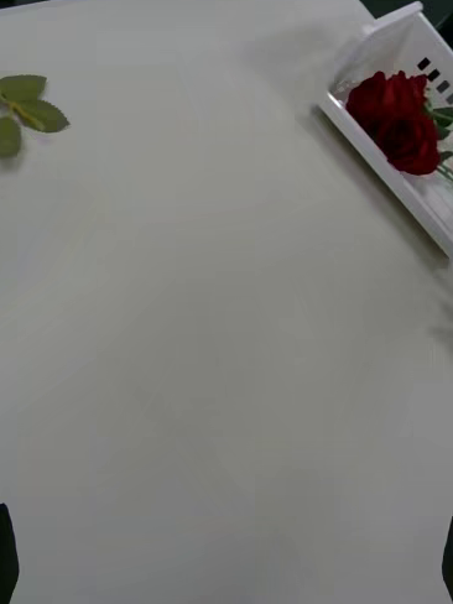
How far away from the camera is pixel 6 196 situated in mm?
392

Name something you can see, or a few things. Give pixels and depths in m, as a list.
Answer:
- dark red roses (397,121): 0.657 m

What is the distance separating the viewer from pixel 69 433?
0.35 m

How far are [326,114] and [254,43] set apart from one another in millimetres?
143

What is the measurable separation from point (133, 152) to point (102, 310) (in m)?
0.17

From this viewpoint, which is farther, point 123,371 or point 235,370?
point 235,370

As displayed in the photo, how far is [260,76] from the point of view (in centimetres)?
64.3

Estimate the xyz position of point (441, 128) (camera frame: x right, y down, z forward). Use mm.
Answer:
(341, -277, 750)

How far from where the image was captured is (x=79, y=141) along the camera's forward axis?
17.69 inches

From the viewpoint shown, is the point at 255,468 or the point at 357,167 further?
the point at 357,167

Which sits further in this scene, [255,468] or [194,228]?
[194,228]

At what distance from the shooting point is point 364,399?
1.685 feet

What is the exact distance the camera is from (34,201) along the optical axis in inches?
15.83

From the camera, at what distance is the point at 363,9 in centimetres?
91.7

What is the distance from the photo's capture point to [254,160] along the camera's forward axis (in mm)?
569

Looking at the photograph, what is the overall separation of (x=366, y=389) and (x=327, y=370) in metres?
0.06

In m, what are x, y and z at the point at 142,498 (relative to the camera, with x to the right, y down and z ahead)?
(-0.061, 0.143, 0.361)

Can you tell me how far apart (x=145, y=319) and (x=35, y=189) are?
0.472 feet
